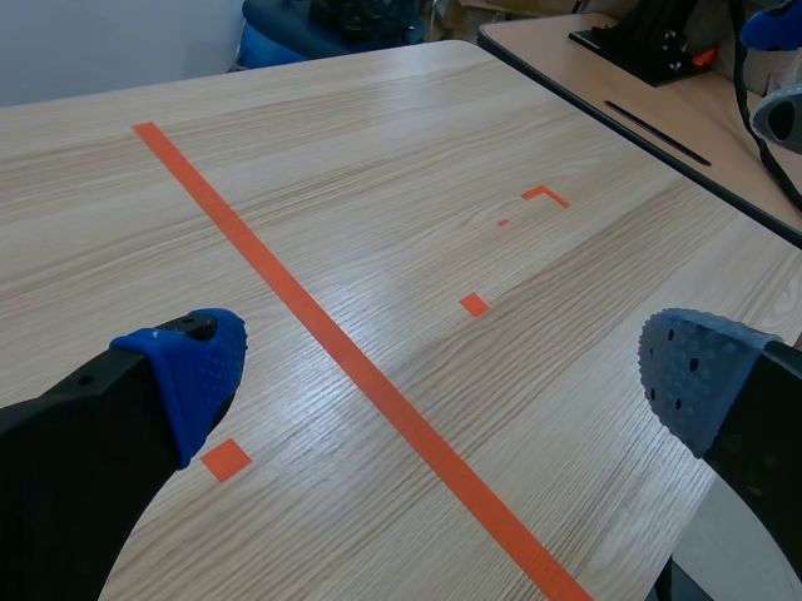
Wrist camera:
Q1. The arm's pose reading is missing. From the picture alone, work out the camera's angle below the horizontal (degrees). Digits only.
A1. 47

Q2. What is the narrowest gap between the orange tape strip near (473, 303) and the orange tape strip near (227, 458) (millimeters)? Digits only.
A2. 198

